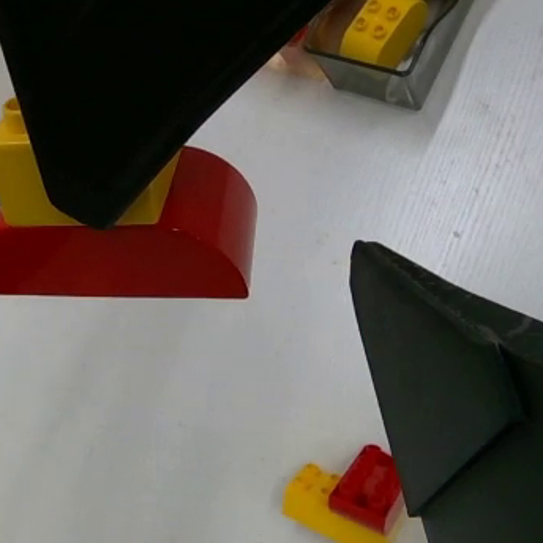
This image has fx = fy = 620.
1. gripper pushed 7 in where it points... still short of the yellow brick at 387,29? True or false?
True.
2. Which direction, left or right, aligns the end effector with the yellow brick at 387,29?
Right.
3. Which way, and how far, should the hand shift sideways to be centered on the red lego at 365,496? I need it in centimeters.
Right 10.5 cm.
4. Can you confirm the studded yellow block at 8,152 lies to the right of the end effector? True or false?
False.
